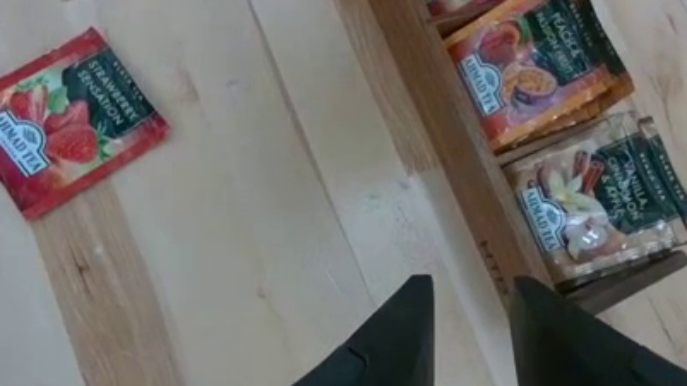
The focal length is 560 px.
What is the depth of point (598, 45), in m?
0.267
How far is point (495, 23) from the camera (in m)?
0.283
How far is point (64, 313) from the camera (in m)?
0.248
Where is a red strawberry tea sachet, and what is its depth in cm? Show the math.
Pixel: (59, 124)
Opposite edges: (23, 67), (94, 183)
Size in the image = √((94 − 23)² + (183 − 67)²) = 136 px
Actual size ≈ 6.5 cm
Distance from the camera = focal length × actual size ÷ size in the image = 560 × 6.5 ÷ 136 = 26.8 cm
